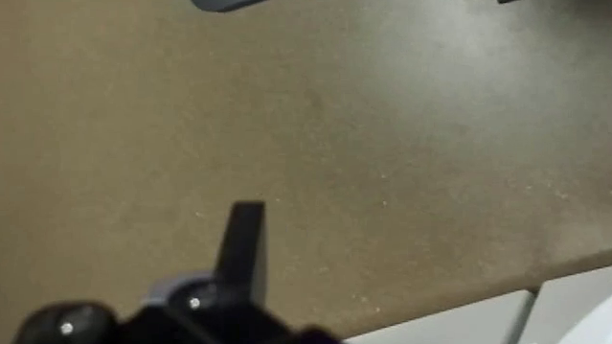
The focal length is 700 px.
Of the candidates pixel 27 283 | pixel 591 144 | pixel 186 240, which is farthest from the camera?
pixel 27 283

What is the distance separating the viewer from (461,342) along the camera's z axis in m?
0.994

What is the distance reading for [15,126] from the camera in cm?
159.0

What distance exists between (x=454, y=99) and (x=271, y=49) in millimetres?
356

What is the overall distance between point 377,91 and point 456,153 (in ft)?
0.577

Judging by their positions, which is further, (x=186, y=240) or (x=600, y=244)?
(x=186, y=240)

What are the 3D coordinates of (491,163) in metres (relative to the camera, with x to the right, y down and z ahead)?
(0.312, -0.015, 1.171)

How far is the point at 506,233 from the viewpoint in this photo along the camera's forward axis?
117.8 cm

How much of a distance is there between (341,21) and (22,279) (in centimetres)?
98.1

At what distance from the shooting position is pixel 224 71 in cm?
135.7

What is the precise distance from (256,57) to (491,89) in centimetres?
44.4

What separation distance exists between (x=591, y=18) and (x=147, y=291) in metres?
1.022

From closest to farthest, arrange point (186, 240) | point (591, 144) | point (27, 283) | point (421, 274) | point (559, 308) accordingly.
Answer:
point (559, 308) < point (591, 144) < point (421, 274) < point (186, 240) < point (27, 283)

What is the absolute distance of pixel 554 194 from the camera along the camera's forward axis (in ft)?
3.726

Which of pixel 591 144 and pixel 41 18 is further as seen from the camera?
pixel 41 18

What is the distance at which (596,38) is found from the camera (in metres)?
1.072

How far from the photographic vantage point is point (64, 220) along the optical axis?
5.175 ft

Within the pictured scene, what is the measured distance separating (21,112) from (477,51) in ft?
3.325

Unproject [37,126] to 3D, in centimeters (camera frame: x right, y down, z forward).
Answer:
(-59.2, -10.3, 156.4)

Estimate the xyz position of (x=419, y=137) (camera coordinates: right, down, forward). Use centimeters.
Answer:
(19.7, -6.1, 121.8)

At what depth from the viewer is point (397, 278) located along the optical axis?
1.270 metres

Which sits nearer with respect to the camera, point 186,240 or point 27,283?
point 186,240

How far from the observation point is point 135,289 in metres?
1.525
